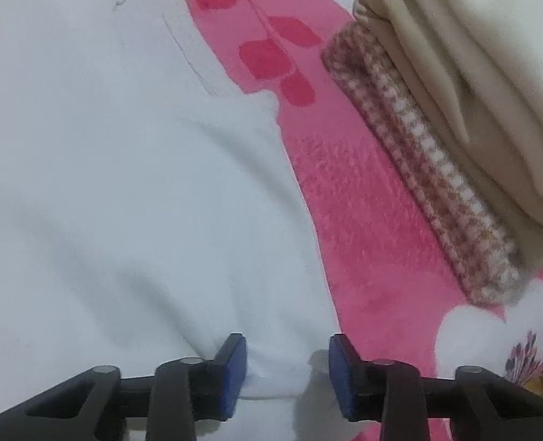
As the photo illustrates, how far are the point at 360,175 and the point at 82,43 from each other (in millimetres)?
189

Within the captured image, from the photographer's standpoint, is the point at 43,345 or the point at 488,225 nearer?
the point at 43,345

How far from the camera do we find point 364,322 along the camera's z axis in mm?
193

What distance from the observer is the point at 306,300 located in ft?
0.578

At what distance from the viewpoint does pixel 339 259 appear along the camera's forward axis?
0.679 ft

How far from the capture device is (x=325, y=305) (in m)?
0.179

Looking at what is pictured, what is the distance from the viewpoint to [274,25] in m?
0.311

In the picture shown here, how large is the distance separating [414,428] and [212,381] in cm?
5.2

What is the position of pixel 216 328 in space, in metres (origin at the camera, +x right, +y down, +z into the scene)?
(-0.021, 0.041, 0.148)

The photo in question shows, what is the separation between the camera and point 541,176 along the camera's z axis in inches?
7.55

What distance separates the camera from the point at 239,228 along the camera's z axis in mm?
180

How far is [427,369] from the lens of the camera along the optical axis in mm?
193

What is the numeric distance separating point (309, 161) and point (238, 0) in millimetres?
180

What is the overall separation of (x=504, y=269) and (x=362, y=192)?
10.5cm

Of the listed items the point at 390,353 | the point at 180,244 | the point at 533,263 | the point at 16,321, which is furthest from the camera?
the point at 533,263

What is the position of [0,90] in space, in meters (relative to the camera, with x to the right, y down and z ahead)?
(-0.127, -0.064, 0.150)

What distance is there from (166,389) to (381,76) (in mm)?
252

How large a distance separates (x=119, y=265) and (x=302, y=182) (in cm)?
12.0

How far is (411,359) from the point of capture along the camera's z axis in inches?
7.59

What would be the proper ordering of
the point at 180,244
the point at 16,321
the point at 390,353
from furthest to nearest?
the point at 390,353 > the point at 180,244 > the point at 16,321

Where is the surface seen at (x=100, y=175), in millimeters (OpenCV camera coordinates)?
(-72, -20, 157)

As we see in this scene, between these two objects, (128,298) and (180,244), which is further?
(180,244)

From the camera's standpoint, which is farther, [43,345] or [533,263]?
[533,263]
